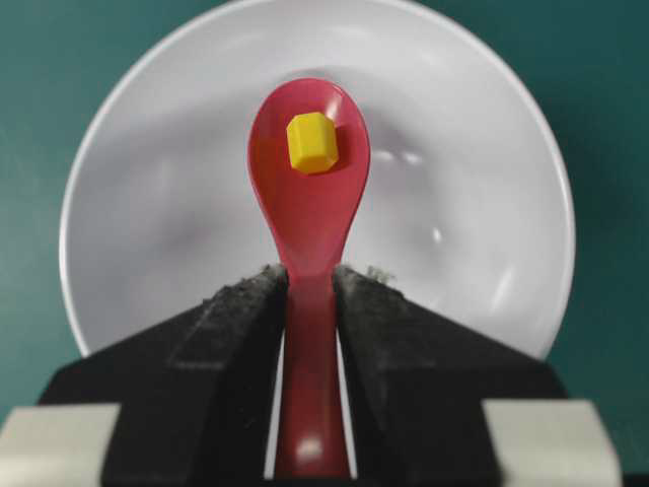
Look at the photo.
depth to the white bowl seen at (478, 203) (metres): 0.21
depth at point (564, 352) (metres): 0.24
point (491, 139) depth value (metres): 0.20
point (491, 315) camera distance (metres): 0.20
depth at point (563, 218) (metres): 0.17
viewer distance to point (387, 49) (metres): 0.20
